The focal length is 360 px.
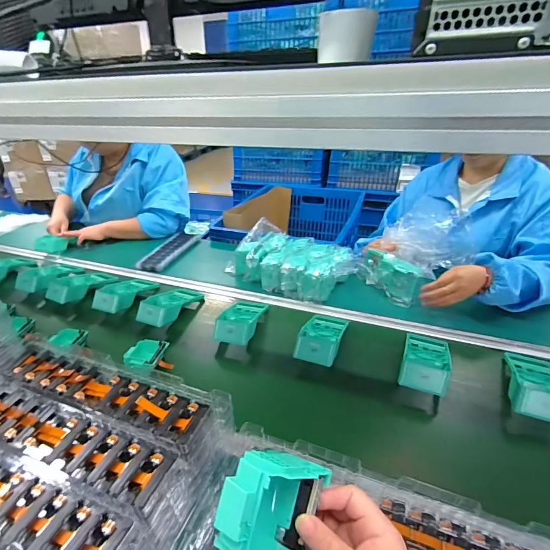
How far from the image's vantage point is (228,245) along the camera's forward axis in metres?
1.352

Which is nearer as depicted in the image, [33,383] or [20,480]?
[20,480]

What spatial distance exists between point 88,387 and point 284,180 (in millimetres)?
1649

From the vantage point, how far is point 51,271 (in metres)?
1.048

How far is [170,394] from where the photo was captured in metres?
0.466

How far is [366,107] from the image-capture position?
38.3 cm

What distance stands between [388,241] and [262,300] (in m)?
0.440

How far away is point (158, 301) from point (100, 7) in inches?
22.35

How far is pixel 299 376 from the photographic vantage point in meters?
0.694

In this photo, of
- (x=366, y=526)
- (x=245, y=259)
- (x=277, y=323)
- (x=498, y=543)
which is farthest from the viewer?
(x=245, y=259)

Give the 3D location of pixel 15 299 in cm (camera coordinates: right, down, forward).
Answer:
(-76.0, 7.4, 97.0)

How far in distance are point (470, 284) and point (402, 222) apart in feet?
1.114

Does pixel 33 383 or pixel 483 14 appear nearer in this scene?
pixel 483 14

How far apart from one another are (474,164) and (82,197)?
1.316m

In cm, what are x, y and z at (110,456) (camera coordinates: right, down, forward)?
(-19.7, 21.6, 38.3)

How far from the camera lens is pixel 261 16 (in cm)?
169.4

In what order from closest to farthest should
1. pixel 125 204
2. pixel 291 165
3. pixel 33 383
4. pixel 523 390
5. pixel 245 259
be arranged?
pixel 33 383, pixel 523 390, pixel 245 259, pixel 125 204, pixel 291 165

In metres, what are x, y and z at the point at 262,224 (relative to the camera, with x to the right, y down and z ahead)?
(-0.048, -0.150, 1.180)

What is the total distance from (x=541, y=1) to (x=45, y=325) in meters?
1.006

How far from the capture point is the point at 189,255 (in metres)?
1.181

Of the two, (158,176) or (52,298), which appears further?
(158,176)

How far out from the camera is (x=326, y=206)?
191.6cm

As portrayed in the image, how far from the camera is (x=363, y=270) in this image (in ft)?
3.622
